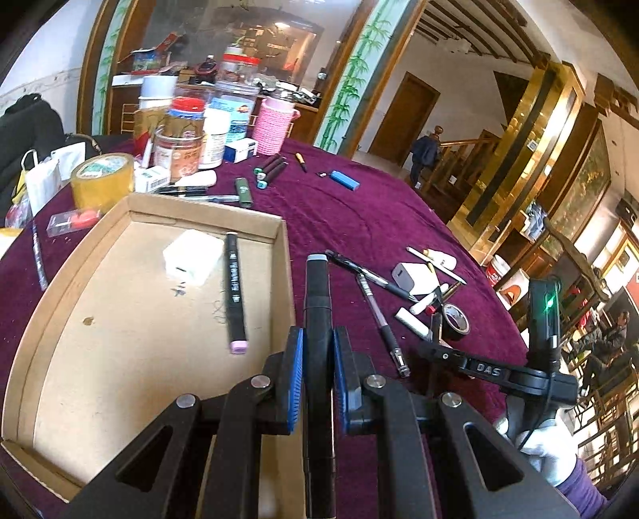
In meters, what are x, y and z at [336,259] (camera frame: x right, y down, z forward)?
(0.025, -0.012, 0.327)

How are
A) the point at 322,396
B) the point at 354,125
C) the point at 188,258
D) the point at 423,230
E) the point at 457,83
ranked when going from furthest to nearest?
the point at 457,83 → the point at 354,125 → the point at 423,230 → the point at 188,258 → the point at 322,396

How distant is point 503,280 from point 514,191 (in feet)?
4.482

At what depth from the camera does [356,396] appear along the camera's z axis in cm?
7.2

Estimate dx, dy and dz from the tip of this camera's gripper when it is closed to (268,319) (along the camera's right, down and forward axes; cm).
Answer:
(-4.4, 1.1, 8.7)

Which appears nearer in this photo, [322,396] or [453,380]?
[322,396]

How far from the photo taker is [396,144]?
4526 millimetres

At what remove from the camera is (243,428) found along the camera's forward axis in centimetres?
5.6

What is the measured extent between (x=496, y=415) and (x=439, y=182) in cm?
366.8

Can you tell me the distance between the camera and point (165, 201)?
24.0 cm

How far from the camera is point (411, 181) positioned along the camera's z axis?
3.239 meters

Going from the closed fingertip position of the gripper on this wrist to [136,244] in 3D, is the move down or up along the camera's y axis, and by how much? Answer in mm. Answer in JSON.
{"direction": "up", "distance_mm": 62}

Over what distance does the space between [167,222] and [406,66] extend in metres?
5.268

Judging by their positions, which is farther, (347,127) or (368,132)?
(368,132)

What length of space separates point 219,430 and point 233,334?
12.9 centimetres

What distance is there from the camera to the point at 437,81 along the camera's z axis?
3.446 m

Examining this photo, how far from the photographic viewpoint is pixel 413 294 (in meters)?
0.336

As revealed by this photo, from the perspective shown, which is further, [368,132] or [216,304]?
[368,132]

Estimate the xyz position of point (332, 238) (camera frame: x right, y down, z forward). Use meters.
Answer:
(0.021, -0.047, 0.373)

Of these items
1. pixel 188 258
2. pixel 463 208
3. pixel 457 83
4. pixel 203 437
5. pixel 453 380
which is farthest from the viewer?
pixel 457 83

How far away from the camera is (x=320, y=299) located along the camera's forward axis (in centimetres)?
12.8

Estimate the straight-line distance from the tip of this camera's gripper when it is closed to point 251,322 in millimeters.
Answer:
98

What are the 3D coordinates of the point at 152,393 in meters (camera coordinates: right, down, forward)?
(-0.117, 0.089, 0.128)

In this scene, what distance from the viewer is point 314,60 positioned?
101.5cm

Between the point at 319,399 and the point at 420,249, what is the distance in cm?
43.6

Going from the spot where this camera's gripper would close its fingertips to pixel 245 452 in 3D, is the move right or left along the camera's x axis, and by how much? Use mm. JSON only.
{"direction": "left", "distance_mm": 18}

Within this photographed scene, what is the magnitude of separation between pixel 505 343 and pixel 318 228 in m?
0.399
